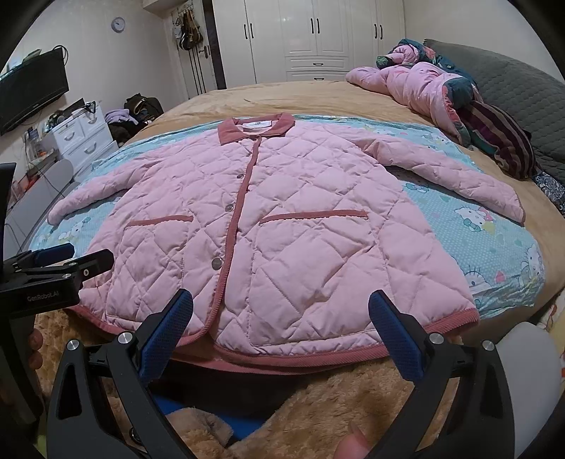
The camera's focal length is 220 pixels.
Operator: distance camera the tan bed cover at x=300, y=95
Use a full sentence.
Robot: The range from the camera to the tan bed cover at x=300, y=95 is 1.026 meters.
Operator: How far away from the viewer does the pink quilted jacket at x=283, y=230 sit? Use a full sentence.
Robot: The camera is separated from the pink quilted jacket at x=283, y=230 by 0.266 meters.
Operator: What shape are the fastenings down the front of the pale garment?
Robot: Small and round
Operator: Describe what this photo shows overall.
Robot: A pale pink quilted jacket is spread out with its sleeves stretched wide on a bed in a bedroom. More padded bedding or clothing is bundled at the far right, with tall white cupboards at the back and a small white chest of drawers on the left. Black gripper parts show along the near edge and left side.
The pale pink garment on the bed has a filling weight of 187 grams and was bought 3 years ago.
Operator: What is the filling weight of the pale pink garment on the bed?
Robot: Its filling weight is 187 grams.
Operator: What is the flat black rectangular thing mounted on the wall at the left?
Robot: It looks like a flat-screen TV.
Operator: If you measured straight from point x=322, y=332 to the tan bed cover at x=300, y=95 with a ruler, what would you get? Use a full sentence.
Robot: In the real scene, point x=322, y=332 and the tan bed cover at x=300, y=95 are separated by 1.198 meters, point to point.
